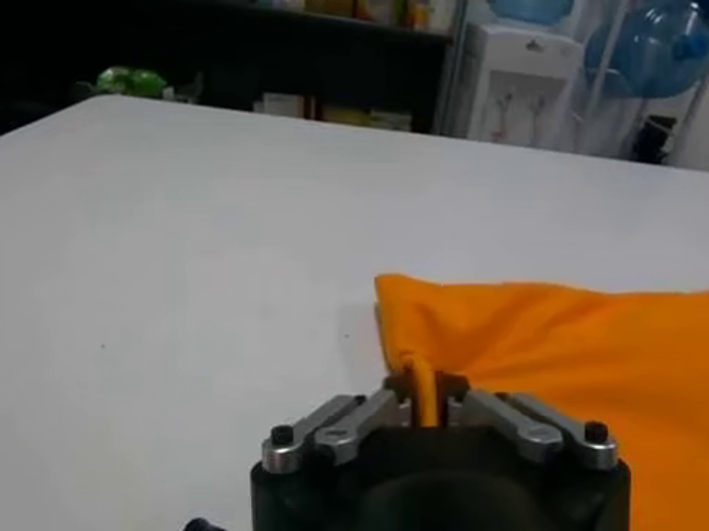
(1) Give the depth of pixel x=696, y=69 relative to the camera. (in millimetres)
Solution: Its depth is about 1274 millimetres.
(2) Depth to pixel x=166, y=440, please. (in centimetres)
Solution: I'd say 19.9 centimetres.
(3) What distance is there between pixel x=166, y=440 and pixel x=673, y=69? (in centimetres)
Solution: Approximately 160.4 centimetres.
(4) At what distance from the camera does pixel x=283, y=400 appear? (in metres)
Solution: Estimated at 0.221 metres.
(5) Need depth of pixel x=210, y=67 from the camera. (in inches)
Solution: Roughly 68.3 inches from the viewpoint.
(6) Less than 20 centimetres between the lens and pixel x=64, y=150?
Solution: nope
